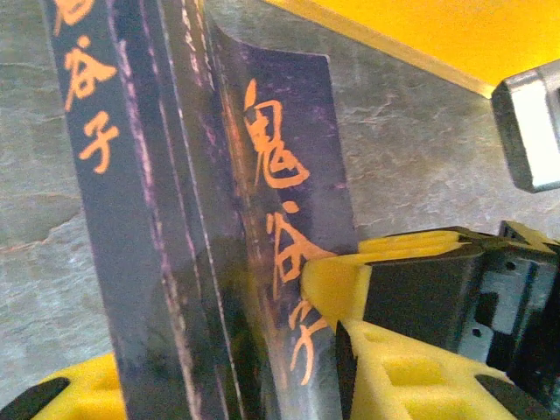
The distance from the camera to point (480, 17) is 23.2 cm.
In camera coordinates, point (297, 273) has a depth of 13.9 cm.
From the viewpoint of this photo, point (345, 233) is 14.8 cm away.
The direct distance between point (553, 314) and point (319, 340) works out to 7.9 cm.
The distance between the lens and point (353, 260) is 13.3 cm.
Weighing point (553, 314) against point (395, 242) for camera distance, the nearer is point (553, 314).
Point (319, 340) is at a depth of 13.9 cm.
